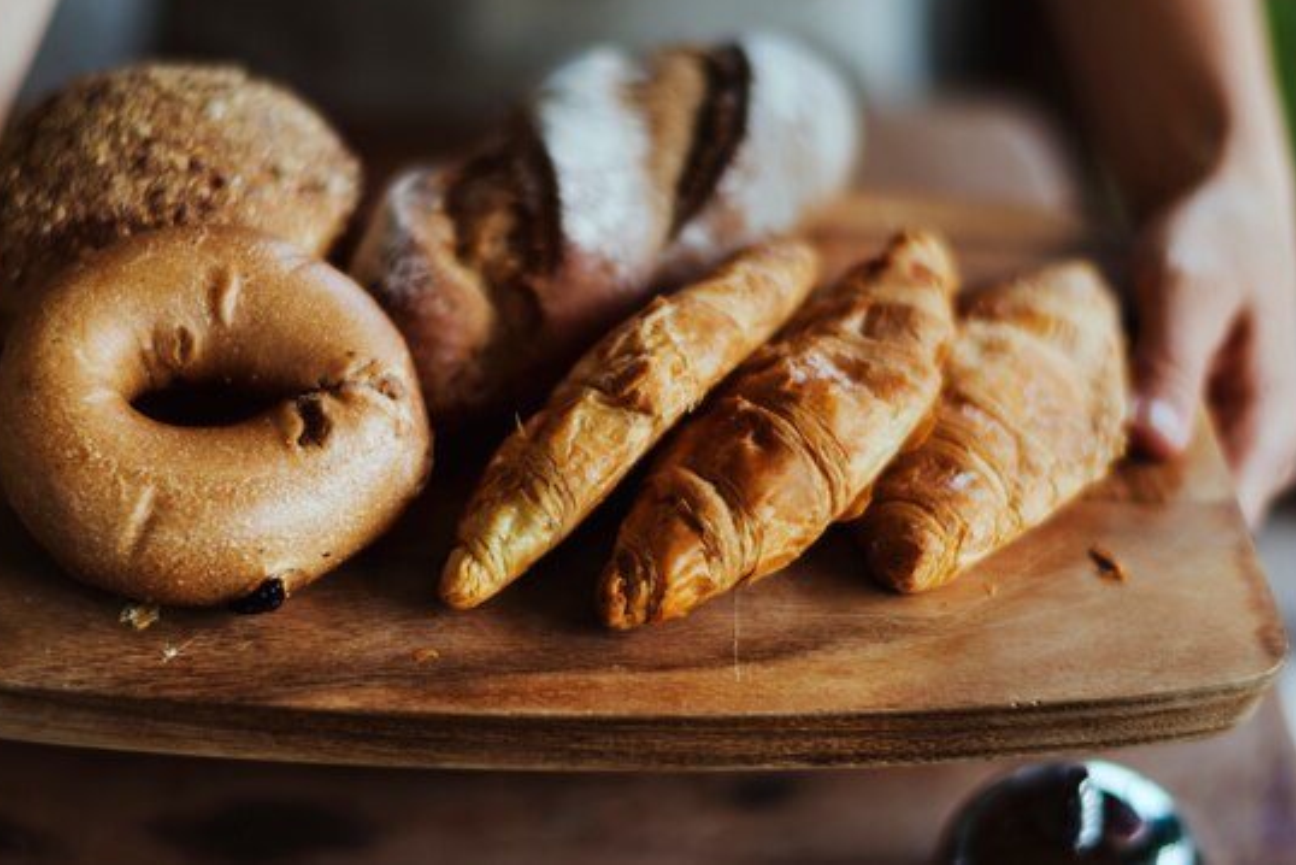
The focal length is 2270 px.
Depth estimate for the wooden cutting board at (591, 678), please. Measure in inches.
20.9 in

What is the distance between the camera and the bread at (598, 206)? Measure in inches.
24.5 in

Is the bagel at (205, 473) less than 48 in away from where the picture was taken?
Yes

